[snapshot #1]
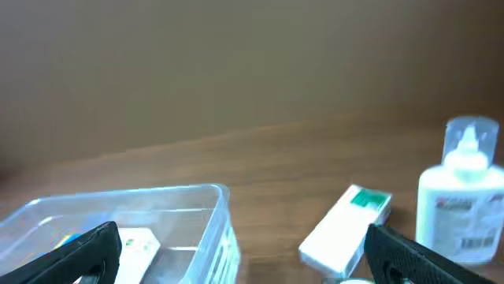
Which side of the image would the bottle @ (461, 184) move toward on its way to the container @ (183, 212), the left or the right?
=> left
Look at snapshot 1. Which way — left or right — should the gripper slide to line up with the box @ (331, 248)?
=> right
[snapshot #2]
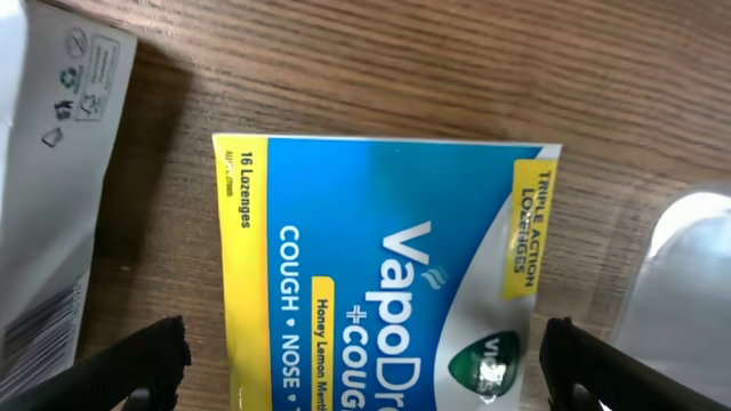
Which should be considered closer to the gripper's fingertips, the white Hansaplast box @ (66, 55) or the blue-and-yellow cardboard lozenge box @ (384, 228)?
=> blue-and-yellow cardboard lozenge box
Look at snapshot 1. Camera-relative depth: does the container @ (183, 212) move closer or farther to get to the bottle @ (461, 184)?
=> closer
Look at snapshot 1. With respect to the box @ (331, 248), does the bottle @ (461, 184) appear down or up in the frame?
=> up
